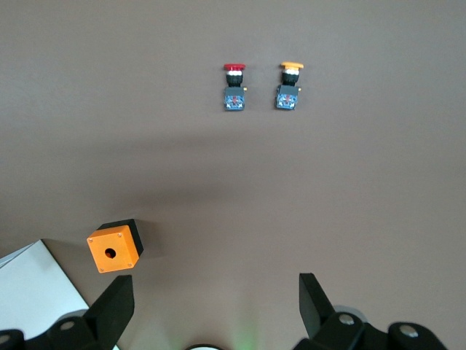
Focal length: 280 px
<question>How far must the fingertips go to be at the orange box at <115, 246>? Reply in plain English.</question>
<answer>Distance is 17.1 in.</answer>
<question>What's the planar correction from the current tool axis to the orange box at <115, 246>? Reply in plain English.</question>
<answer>It's 8.3 in left and 4.5 in down.</answer>
